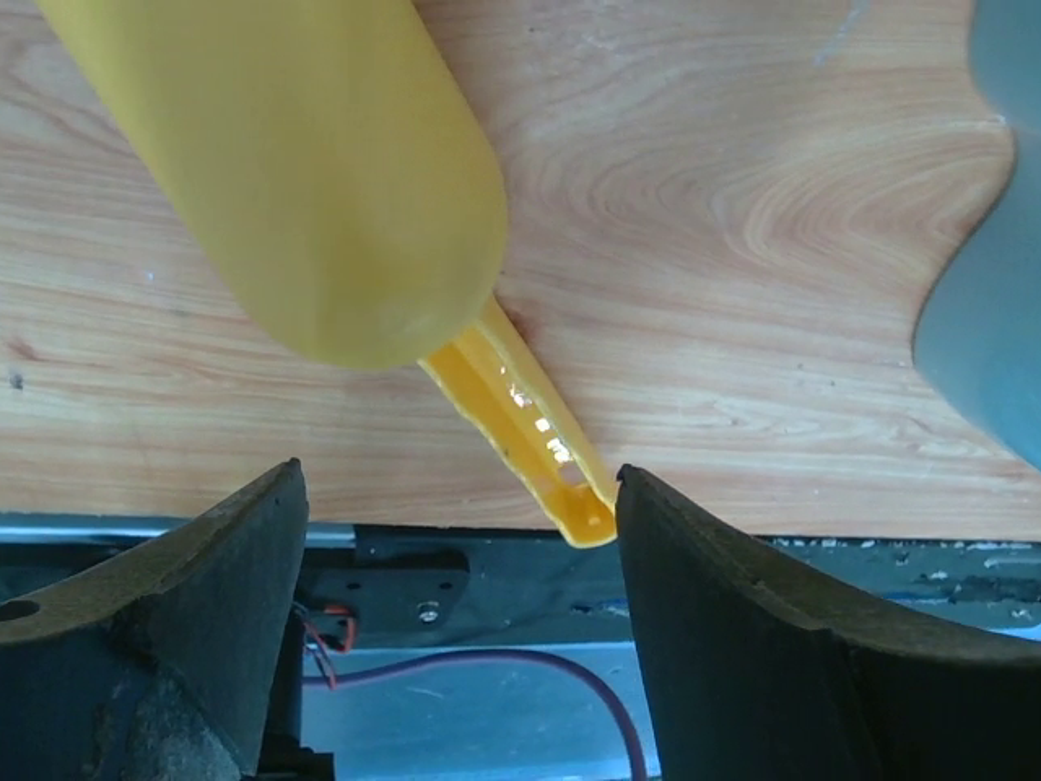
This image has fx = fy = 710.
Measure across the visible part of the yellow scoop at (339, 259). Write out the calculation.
Actual span ≈ 5.6 cm
Endpoints: (253, 318), (494, 156)
Span in pixels = √((494 - 253)² + (318 - 156)²) = 290 px
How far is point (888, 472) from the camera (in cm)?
29.4
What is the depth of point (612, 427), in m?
0.24
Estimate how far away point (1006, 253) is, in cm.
18.0
